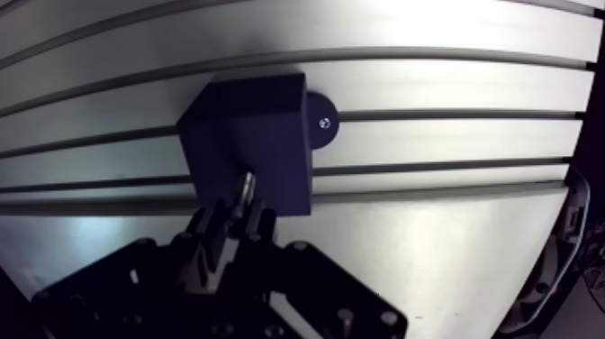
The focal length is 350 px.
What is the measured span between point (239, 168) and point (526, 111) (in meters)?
0.247

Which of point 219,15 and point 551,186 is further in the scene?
point 551,186

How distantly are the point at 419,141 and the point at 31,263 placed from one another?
1.758 ft

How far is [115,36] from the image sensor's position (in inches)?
8.85

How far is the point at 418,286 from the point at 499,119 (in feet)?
0.675

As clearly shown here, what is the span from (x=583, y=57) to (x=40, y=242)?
63.9 cm

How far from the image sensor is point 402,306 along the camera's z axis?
1.259 ft

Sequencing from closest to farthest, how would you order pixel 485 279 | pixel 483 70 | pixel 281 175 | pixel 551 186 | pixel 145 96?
1. pixel 281 175
2. pixel 483 70
3. pixel 145 96
4. pixel 551 186
5. pixel 485 279

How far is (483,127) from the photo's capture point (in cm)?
25.9

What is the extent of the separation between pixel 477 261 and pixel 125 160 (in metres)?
0.378

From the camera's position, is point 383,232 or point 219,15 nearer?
point 219,15

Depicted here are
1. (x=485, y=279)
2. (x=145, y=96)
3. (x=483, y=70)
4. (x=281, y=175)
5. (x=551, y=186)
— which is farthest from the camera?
(x=485, y=279)

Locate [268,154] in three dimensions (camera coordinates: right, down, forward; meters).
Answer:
(-0.018, -0.014, 0.203)

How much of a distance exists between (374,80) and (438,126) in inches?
2.65

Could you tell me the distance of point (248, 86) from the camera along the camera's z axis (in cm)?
23.2

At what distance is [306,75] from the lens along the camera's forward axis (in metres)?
0.243

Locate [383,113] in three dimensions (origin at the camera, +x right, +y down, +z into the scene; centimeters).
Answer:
(6.7, -5.2, 26.4)

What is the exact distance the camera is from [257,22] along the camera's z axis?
221mm

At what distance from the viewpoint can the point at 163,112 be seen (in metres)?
0.263

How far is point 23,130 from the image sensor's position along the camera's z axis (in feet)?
0.899

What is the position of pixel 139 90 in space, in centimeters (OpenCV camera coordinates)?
(-12.9, -7.1, 25.2)

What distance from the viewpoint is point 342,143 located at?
0.901 ft

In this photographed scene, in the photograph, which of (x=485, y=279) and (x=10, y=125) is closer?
(x=10, y=125)
